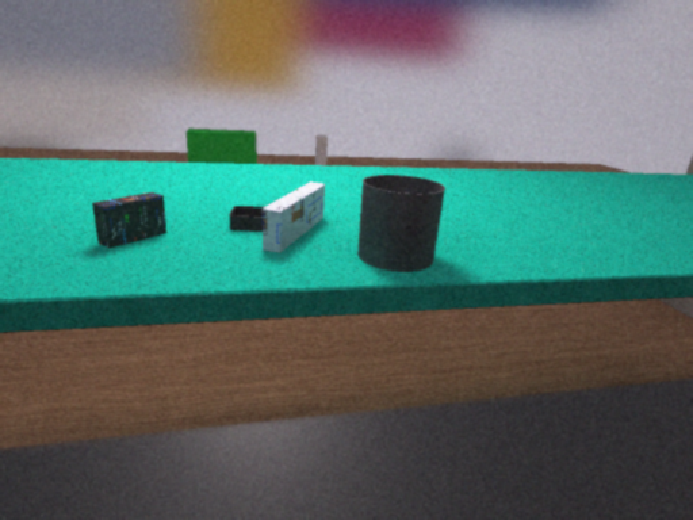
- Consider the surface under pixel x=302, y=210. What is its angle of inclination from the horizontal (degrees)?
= 90
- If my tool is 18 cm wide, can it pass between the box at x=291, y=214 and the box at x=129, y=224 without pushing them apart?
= No.
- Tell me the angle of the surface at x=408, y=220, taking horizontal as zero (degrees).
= 89
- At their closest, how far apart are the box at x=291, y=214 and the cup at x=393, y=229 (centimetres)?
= 7
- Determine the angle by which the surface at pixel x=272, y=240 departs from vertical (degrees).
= 0
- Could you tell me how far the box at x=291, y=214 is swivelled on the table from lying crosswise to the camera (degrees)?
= 74
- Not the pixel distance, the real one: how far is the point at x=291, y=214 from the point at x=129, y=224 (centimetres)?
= 17
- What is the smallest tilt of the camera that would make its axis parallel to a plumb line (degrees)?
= 68
